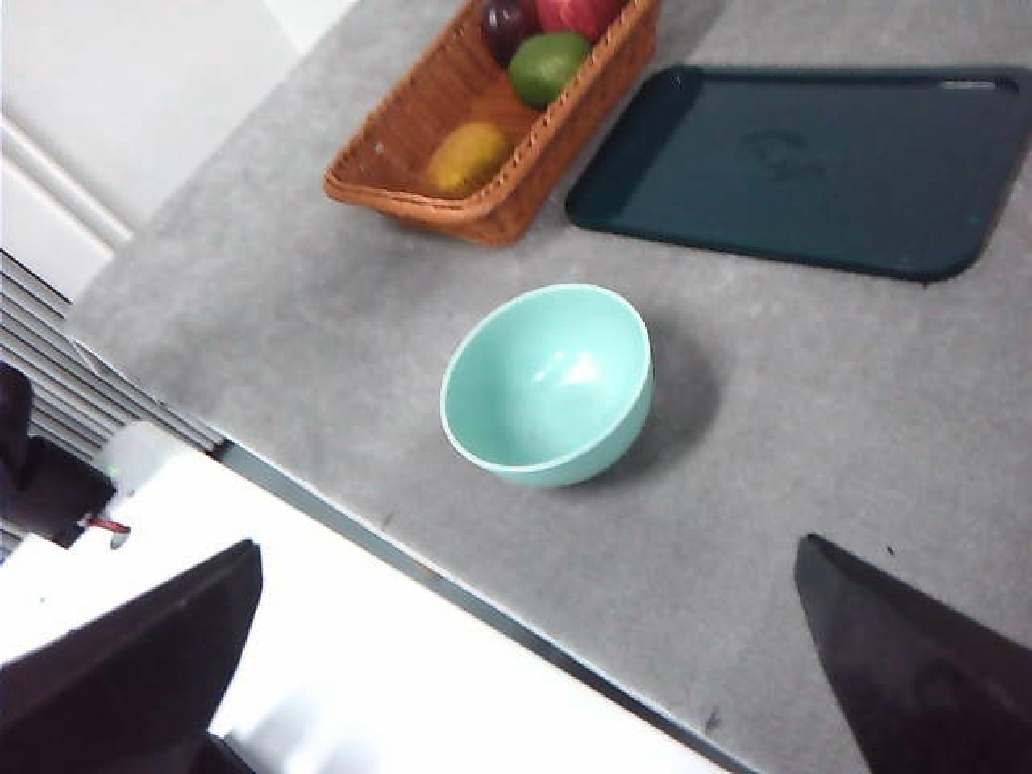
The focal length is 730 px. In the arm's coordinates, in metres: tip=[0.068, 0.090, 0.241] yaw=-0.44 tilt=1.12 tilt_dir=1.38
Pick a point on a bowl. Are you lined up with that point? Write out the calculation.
Bowl: pixel (550, 381)
Spot straight below the gripper: below the picture
Gap right in the picture: about -0.087 m
Gap up in the picture: about 0.224 m
Picture right, in the arm's axes = (cos(yaw), sin(yaw)) = (cos(-0.44), sin(-0.44)) = (0.905, -0.426)
Picture up, in the arm's axes = (-sin(yaw), cos(yaw)) = (0.426, 0.905)
Move = gap right * picture right + gap up * picture up = -0.087 * (0.905, -0.426) + 0.224 * (0.426, 0.905) = (0.017, 0.240) m
Goal = tip + move = (0.068, 0.090) + (0.017, 0.240) = (0.085, 0.330) m
Length of the move = sqrt(0.017^2 + 0.240^2) = 0.241 m
Lined up (within 0.02 m)? 0.241 >= 0.02, so no
